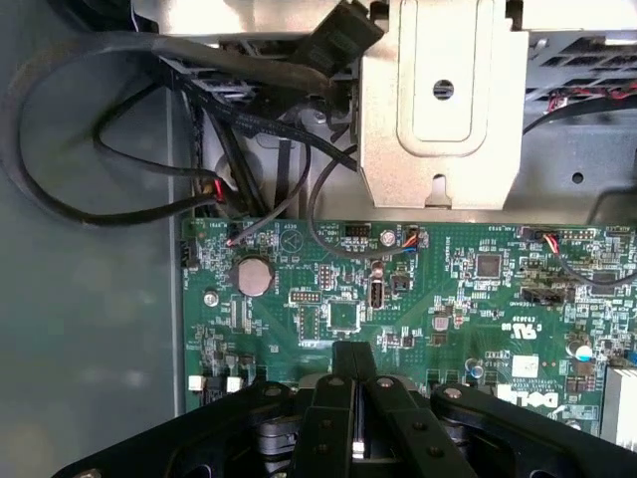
From the lens, the green board near (448, 288) is about 8.0 inches away.
Checking the surface at (510, 272) against the metal bracket near (443, 100), the farther from the camera turns out to be the surface at (510, 272).
The depth of the surface at (435, 459) is 2.8 inches.
